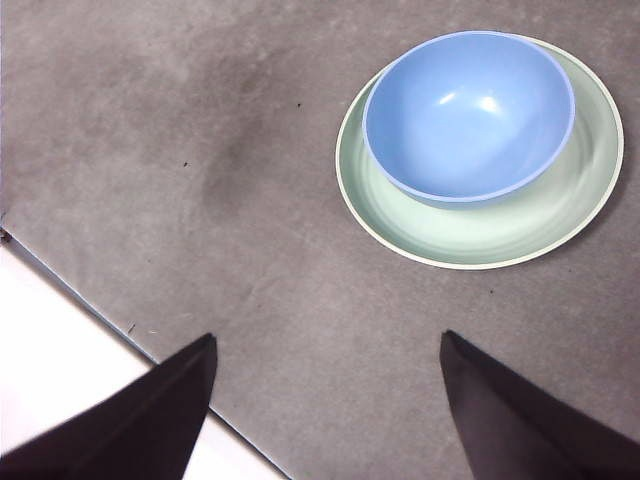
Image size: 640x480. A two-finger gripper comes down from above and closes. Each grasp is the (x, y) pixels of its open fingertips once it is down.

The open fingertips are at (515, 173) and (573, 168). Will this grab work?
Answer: No

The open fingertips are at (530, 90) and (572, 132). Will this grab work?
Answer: No

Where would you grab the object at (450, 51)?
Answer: [[517, 145], [575, 190]]

